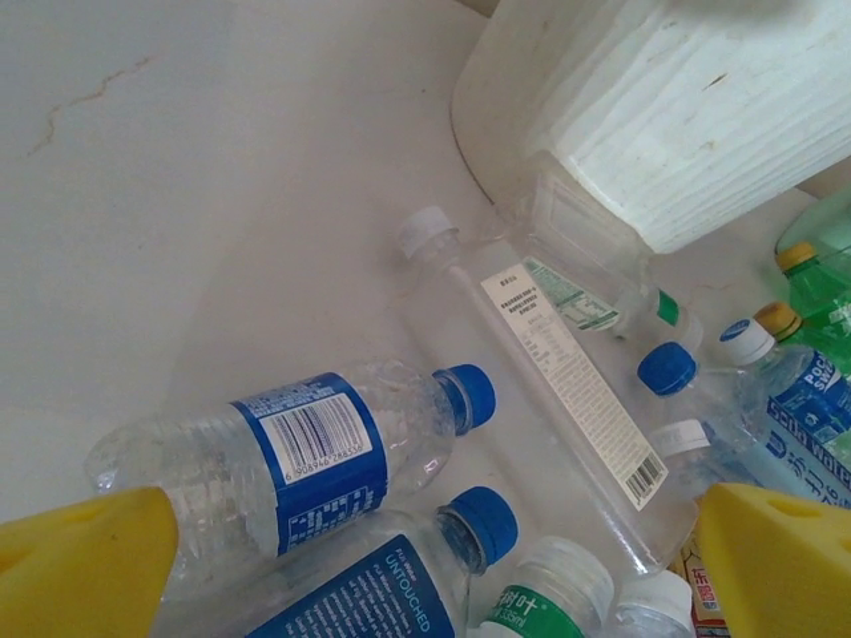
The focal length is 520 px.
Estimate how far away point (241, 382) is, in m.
0.233
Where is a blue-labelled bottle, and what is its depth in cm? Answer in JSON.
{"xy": [710, 441], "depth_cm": 29.9}
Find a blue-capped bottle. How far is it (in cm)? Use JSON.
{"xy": [261, 472], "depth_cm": 16.4}
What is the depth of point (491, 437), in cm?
27.9
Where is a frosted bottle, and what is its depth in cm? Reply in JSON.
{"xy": [580, 468], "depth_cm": 23.6}
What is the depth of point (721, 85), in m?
0.246
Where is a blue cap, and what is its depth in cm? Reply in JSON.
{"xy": [666, 371], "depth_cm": 31.8}
